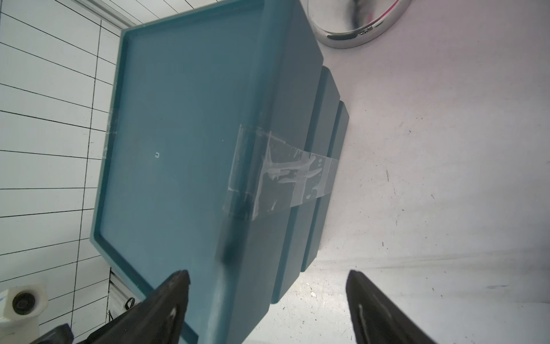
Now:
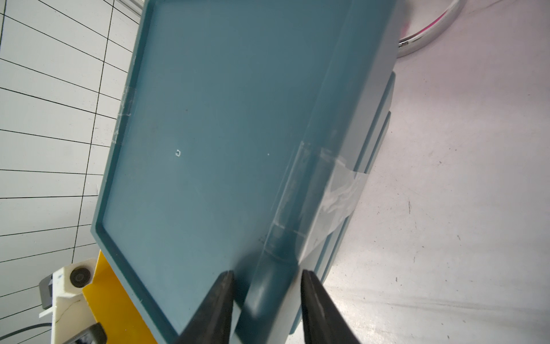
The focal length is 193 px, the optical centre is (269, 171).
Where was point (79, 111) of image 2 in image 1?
[74, 127]
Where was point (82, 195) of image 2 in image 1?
[81, 209]
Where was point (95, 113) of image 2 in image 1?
[90, 128]
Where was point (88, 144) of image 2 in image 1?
[85, 159]
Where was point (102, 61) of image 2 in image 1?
[94, 78]
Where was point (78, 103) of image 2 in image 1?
[73, 119]
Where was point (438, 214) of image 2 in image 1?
[413, 178]
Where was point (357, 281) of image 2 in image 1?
[348, 251]
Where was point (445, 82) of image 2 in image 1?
[407, 59]
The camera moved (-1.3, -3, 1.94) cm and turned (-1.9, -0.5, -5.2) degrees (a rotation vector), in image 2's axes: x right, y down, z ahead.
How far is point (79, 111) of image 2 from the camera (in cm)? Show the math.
Same point in image 1: (74, 127)
Lens distortion: small
With the camera's turn undone = (74, 127) rotated by (1.9, 0.5, 5.2) degrees = (81, 103)
Parallax in y = 103 - 111 = -8 px, too small to triangulate
Estimated depth ~ 52.5 cm
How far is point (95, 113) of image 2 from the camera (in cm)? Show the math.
Same point in image 1: (90, 128)
Lens distortion: small
With the camera's turn undone = (90, 128) rotated by (1.9, 0.5, 5.2) degrees = (96, 106)
Parallax in y = 106 - 113 = -7 px, too small to triangulate
Estimated depth ~ 55.6 cm
